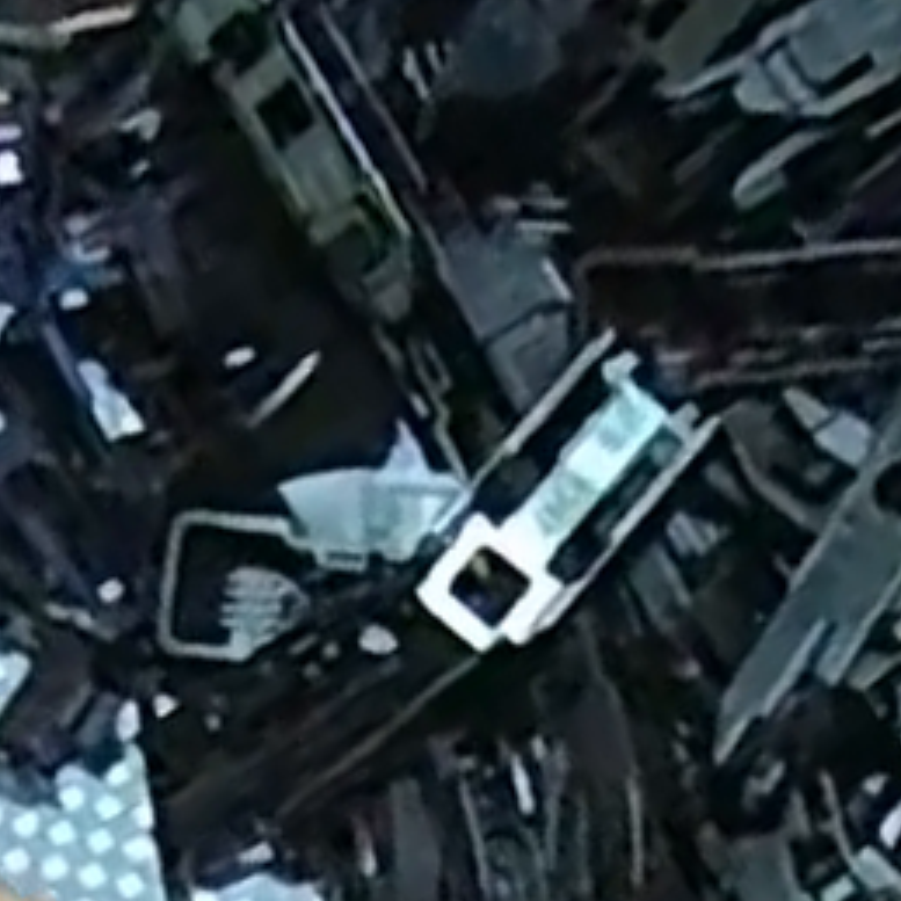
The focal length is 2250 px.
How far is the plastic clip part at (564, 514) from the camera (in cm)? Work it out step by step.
Opposite edges: (648, 386), (445, 631)
True size ≈ 3.9 cm
Size in the image = √((648 − 445)² + (631 − 386)²) = 318 px
Depth = focal length × true size ÷ size in the image = 2250 × 3.9 ÷ 318 = 27.6 cm
